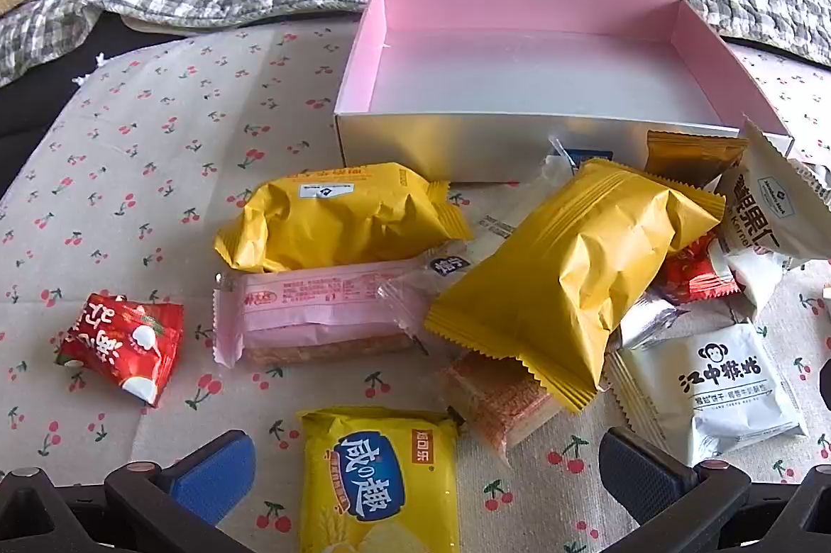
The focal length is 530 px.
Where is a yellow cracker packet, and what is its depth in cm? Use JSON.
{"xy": [378, 496], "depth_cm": 17.0}
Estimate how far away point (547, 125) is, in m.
0.245
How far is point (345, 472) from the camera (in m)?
0.175
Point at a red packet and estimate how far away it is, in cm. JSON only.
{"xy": [122, 339], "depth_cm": 20.4}
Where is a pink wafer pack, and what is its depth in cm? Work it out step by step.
Position in the image: (315, 313)
Edges: (313, 269), (321, 358)
Size in the image = √((321 - 313)² + (358 - 269)²) = 89 px
True size ≈ 3.8 cm
Depth = focal length · true size / size in the image = 530 · 3.8 / 89 = 22.6 cm
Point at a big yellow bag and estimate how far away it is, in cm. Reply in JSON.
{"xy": [548, 300], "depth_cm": 17.0}
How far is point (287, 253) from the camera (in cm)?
22.9
